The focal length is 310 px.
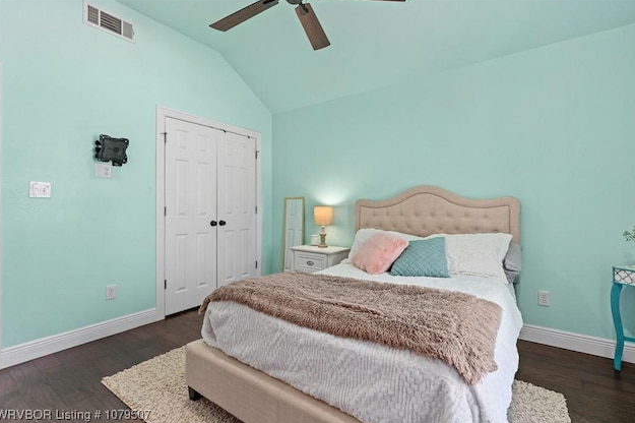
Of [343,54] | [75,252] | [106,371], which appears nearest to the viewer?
[106,371]

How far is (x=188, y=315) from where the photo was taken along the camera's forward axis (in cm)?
338

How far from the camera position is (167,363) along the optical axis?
2300 millimetres

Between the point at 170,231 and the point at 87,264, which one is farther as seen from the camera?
the point at 170,231

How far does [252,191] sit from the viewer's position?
14.0 ft

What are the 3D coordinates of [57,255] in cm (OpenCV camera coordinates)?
(-209, 35, 252)

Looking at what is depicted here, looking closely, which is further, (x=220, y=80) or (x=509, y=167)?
(x=220, y=80)

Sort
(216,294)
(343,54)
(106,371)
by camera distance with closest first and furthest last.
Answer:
(216,294), (106,371), (343,54)

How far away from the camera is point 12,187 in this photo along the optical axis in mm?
2297

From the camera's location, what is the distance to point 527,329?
273 cm

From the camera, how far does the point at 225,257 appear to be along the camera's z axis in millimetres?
3915

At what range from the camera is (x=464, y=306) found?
1530mm

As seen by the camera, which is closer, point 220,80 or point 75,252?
point 75,252

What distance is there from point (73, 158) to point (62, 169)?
0.13 meters

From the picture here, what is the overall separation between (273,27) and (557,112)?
2.72 metres

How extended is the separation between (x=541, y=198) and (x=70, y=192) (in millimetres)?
3942

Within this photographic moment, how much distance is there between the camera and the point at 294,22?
3.06 m

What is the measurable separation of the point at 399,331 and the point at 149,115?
3.10 meters

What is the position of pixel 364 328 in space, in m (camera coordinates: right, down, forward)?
(0.19, 0.48, 1.28)

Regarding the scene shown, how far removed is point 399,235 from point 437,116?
1.28 metres

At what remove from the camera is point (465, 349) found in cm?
114

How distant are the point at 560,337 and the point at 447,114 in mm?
2193

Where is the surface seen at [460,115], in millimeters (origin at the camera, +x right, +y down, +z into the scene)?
(1395, -936, 3052)
